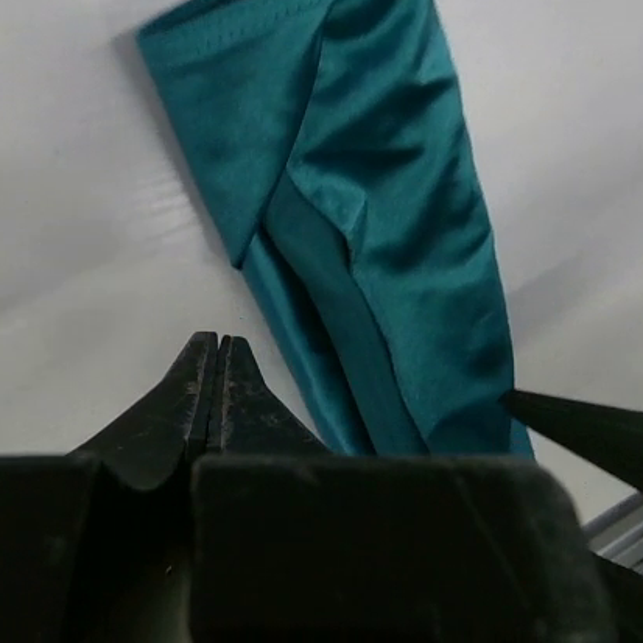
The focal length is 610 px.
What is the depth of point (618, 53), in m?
0.24
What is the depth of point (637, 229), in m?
0.29
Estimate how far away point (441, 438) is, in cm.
22.6
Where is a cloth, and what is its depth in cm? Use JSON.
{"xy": [307, 81], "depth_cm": 17.3}
